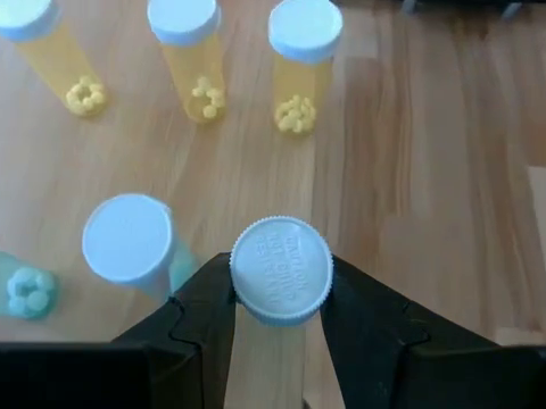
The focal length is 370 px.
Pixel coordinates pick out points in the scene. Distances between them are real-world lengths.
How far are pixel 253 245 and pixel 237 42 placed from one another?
0.148 m

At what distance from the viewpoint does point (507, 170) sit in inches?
13.18

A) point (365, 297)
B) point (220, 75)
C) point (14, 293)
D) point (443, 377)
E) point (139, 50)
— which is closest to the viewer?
point (443, 377)

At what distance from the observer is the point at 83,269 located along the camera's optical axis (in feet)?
0.509

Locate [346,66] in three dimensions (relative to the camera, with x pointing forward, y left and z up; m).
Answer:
(0.375, -0.073, 0.139)

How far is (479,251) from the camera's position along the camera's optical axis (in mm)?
309

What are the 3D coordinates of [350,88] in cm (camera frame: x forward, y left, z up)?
(36.5, -7.5, 11.4)

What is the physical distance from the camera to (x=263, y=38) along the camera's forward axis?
0.667ft

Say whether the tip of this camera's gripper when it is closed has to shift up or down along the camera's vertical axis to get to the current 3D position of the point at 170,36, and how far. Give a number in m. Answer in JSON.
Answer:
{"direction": "up", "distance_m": 0.081}

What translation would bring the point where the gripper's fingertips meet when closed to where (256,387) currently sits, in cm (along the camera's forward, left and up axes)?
(3.0, 0.9, -5.0)

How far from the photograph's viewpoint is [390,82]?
368mm

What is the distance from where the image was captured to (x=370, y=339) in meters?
0.073

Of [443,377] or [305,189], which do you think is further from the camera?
[305,189]

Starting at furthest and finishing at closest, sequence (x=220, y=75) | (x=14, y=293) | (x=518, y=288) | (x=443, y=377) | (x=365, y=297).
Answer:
(x=518, y=288)
(x=220, y=75)
(x=14, y=293)
(x=365, y=297)
(x=443, y=377)

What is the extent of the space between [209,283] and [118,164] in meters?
0.117

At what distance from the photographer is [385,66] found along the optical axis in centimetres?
37.5

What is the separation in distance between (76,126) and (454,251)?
11.36 inches

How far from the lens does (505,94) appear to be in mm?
364

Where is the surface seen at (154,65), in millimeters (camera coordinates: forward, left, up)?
(195, 64, 75)

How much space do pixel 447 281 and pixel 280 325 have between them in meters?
0.252

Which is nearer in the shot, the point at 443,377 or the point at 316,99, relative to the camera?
the point at 443,377

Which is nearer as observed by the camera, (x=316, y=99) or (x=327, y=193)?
(x=316, y=99)

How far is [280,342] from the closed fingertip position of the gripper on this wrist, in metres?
0.051

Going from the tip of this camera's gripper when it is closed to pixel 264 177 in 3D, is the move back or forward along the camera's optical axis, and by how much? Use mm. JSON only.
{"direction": "forward", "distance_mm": 63}

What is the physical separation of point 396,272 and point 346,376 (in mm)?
231

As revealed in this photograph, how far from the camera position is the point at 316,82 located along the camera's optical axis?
0.154 meters

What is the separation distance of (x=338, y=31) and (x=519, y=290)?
271 millimetres
